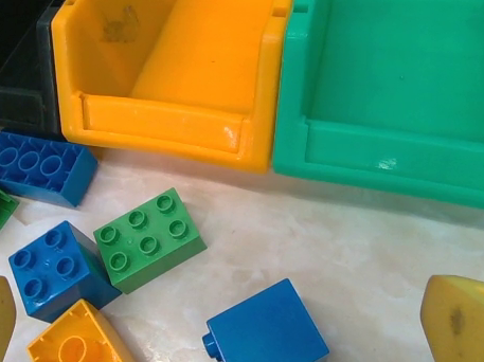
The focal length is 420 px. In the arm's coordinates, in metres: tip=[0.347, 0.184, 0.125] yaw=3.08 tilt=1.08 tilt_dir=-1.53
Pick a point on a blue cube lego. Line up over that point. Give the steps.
Blue cube lego: at (266, 338)
Spot straight below the gripper: (259, 354)
Error right in the image ≈ 0.004 m
Error up in the image ≈ 0.005 m
Image right, in the arm's axes = (cos(yaw), sin(yaw)) = (cos(3.08), sin(3.08)) = (-0.998, 0.062)
Image up, in the arm's axes = (-sin(yaw), cos(yaw)) = (-0.062, -0.998)
Move = error right * image right + error up * image up = 0.004 * (-0.998, 0.062) + 0.005 * (-0.062, -0.998) = (-0.004, -0.005) m
Target = tip + move = (0.347, 0.184) + (-0.004, -0.005) = (0.343, 0.179) m
Length of the move = sqrt((-0.004)^2 + (-0.005)^2) = 0.006 m
Lined up already (within 0.02 m)? 0.006 < 0.02, so yes
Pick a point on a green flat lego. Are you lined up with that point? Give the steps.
Green flat lego: at (149, 238)
Spot straight below the gripper: (259, 354)
Error right in the image ≈ -0.051 m
Error up in the image ≈ 0.055 m
Image right, in the arm's axes = (cos(yaw), sin(yaw)) = (cos(3.08), sin(3.08)) = (-0.998, 0.062)
Image up, in the arm's axes = (-sin(yaw), cos(yaw)) = (-0.062, -0.998)
Move = error right * image right + error up * image up = -0.051 * (-0.998, 0.062) + 0.055 * (-0.062, -0.998) = (0.047, -0.058) m
Target = tip + move = (0.347, 0.184) + (0.047, -0.058) = (0.394, 0.126) m
Length of the move = sqrt(0.047^2 + (-0.058)^2) = 0.075 m
Lined up (within 0.02 m)? 0.075 >= 0.02, so no
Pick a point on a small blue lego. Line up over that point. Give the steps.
Small blue lego: at (63, 268)
Spot straight below the gripper: (259, 354)
Error right in the image ≈ -0.084 m
Error up in the image ≈ 0.037 m
Image right, in the arm's axes = (cos(yaw), sin(yaw)) = (cos(3.08), sin(3.08)) = (-0.998, 0.062)
Image up, in the arm's axes = (-sin(yaw), cos(yaw)) = (-0.062, -0.998)
Move = error right * image right + error up * image up = -0.084 * (-0.998, 0.062) + 0.037 * (-0.062, -0.998) = (0.082, -0.042) m
Target = tip + move = (0.347, 0.184) + (0.082, -0.042) = (0.429, 0.142) m
Length of the move = sqrt(0.082^2 + (-0.042)^2) = 0.092 m
Lined up already (within 0.02 m)? 0.092 >= 0.02, so no
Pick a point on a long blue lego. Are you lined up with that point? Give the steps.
Long blue lego: at (37, 168)
Spot straight below the gripper: (259, 354)
Error right in the image ≈ -0.124 m
Error up in the image ≈ 0.103 m
Image right, in the arm's axes = (cos(yaw), sin(yaw)) = (cos(3.08), sin(3.08)) = (-0.998, 0.062)
Image up, in the arm's axes = (-sin(yaw), cos(yaw)) = (-0.062, -0.998)
Move = error right * image right + error up * image up = -0.124 * (-0.998, 0.062) + 0.103 * (-0.062, -0.998) = (0.117, -0.110) m
Target = tip + move = (0.347, 0.184) + (0.117, -0.110) = (0.464, 0.074) m
Length of the move = sqrt(0.117^2 + (-0.110)^2) = 0.161 m
Lined up (within 0.02 m)? 0.161 >= 0.02, so no
